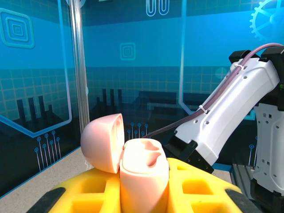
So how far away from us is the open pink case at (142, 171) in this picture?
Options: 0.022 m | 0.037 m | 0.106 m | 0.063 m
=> 0.063 m
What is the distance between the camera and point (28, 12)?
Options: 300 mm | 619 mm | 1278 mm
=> 619 mm
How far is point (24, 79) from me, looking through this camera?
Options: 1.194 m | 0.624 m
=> 0.624 m
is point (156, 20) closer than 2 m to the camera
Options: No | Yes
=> Yes
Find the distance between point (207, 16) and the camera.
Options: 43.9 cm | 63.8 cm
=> 63.8 cm
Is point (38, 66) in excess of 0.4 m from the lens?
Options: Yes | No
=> Yes
